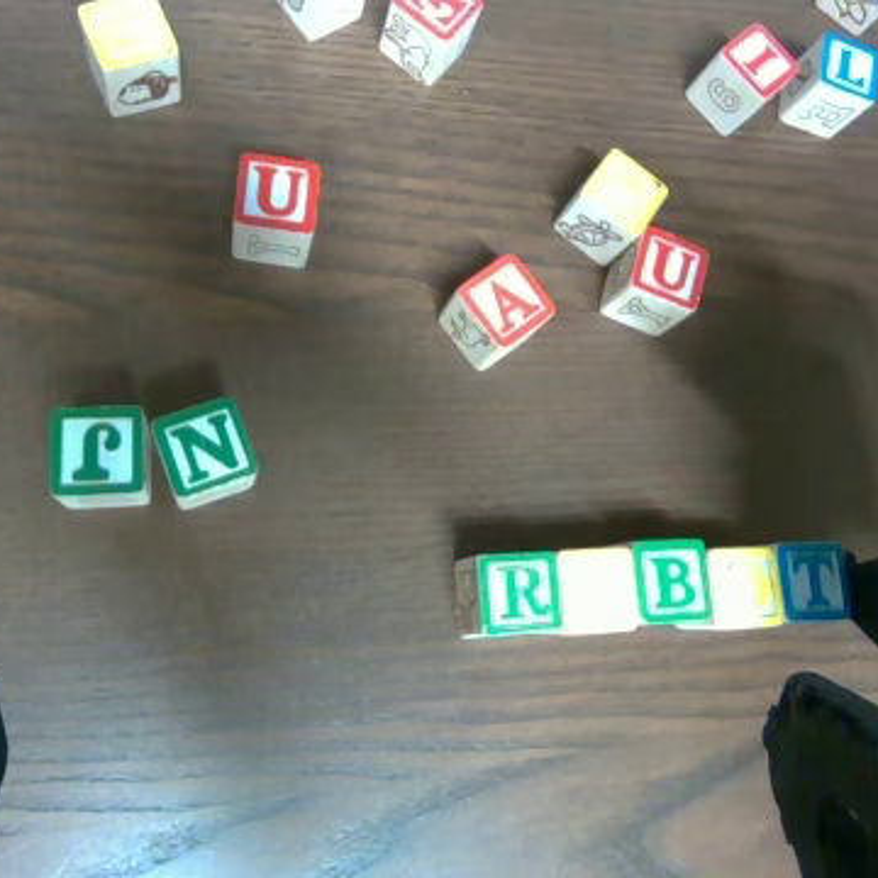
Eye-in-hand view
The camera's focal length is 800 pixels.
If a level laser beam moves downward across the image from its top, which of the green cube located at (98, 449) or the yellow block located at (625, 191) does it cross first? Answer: The yellow block
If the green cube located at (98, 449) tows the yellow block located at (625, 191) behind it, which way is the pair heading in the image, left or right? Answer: Left
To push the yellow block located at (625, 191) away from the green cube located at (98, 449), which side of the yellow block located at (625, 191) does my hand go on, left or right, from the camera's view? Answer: Left
